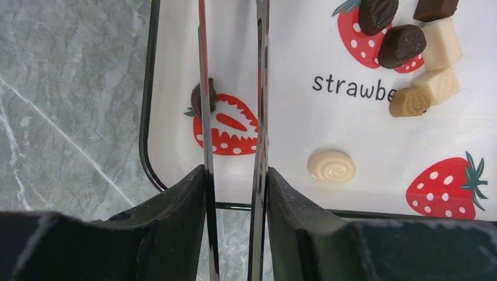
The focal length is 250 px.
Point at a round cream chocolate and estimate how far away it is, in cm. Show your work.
Position in the image: (330, 165)
Endpoints: (307, 167), (355, 167)
Span in pixels = 355 − 307 = 48 px
Real span ≈ 4.0 cm
Depth = focal length × real span ÷ span in pixels = 250 × 4.0 ÷ 48 = 20.8 cm
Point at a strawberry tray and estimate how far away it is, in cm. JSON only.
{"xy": [423, 156], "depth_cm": 22.4}
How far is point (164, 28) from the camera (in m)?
0.171
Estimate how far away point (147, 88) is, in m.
0.169
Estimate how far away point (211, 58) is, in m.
0.185
